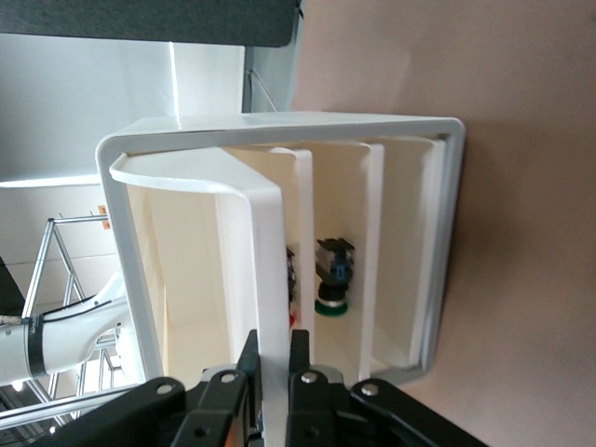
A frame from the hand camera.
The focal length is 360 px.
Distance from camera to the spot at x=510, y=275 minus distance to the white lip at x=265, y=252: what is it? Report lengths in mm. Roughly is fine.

165mm behind.

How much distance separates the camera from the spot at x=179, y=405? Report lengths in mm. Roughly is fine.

109mm, roughly.

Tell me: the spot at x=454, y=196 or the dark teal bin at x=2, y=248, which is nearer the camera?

I can't see the dark teal bin here.

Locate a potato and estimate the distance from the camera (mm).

I can't answer that: there isn't a potato in the photo.

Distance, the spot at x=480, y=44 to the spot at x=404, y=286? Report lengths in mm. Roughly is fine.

My estimate is 233mm.

